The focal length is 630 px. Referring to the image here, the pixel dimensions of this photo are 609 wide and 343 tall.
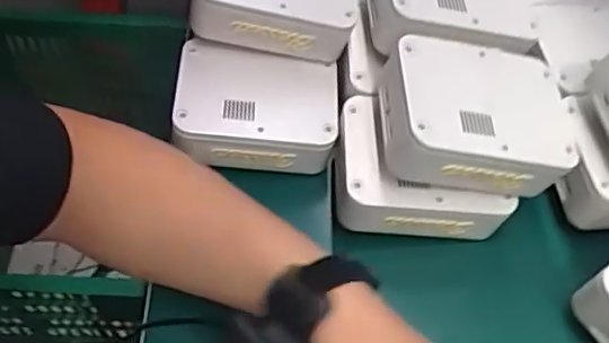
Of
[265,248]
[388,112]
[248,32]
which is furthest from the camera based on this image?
[248,32]

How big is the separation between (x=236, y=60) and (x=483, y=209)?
8.92 inches

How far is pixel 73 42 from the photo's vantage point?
103.0 cm

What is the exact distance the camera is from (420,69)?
44.7 cm

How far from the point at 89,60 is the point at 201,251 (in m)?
0.743

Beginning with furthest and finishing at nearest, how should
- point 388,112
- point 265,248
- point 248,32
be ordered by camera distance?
point 248,32, point 388,112, point 265,248

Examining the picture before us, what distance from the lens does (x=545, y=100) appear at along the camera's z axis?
18.67 inches

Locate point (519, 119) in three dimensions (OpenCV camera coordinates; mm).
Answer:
(162, -40, 474)

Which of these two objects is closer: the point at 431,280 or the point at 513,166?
the point at 513,166

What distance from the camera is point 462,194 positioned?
45.3cm

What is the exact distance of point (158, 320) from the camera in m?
0.432

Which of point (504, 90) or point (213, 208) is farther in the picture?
point (504, 90)

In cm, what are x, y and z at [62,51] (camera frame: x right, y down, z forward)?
(-40.2, -20.0, 104.4)

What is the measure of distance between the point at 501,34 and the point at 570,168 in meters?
0.120

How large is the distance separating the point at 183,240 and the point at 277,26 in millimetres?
186

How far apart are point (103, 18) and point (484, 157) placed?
0.788 metres

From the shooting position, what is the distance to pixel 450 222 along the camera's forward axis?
1.509ft

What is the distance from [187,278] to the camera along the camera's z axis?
1.359 feet

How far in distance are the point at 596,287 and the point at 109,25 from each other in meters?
0.848

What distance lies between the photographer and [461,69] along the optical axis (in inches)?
18.08

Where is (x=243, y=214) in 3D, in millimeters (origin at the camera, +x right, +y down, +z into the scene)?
(-38, 27, 388)

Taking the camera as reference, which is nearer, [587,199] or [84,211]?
[84,211]

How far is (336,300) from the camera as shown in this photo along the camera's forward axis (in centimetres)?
32.8
